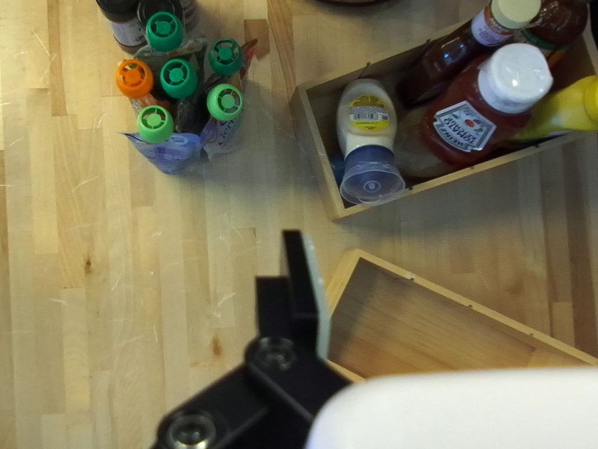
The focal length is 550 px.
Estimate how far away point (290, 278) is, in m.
0.12
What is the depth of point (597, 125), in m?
0.49
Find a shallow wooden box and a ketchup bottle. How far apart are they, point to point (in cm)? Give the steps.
Shallow wooden box: at (316, 94), depth ≈ 60.7 cm
Ketchup bottle: at (475, 117), depth ≈ 50.0 cm
Difference in the image plane ≈ 13.7 cm
Depth difference = 60.7 - 50.0 = 10.7 cm
Straight-line distance = √(difference in the image plane² + depth difference²) = √(13.7² + 10.7²) = 17.4 cm
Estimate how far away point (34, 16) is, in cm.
63.6
